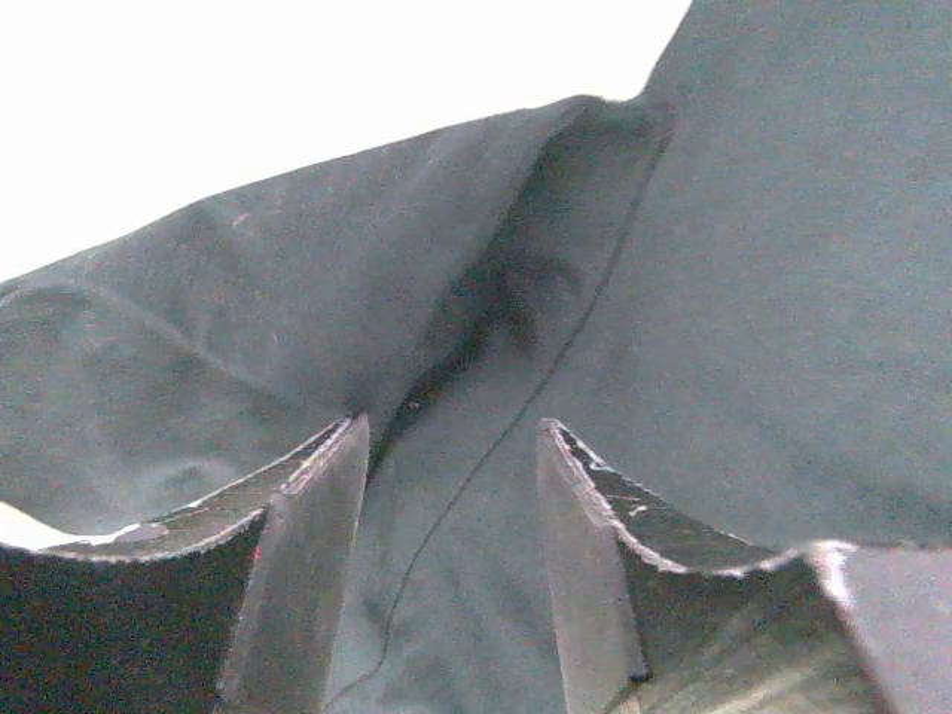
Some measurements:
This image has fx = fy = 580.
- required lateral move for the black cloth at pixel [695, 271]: right
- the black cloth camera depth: 186 millimetres
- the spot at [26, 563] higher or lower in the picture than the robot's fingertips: lower
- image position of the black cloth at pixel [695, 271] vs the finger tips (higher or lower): higher
